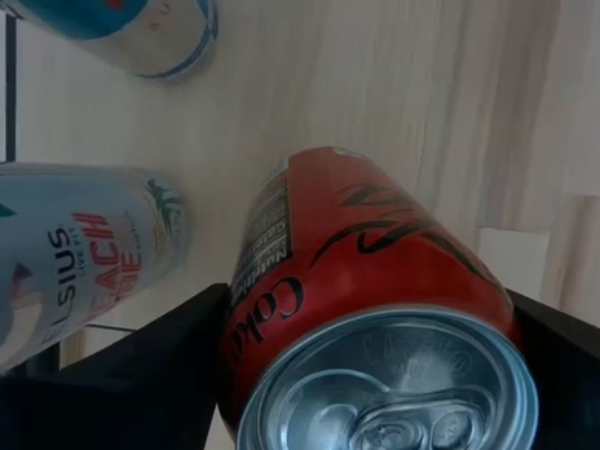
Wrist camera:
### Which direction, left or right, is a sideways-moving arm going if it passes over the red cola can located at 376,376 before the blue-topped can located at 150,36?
left

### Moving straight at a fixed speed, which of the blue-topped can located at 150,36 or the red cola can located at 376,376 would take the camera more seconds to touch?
the blue-topped can

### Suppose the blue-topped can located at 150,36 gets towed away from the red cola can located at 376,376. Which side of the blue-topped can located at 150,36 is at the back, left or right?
right

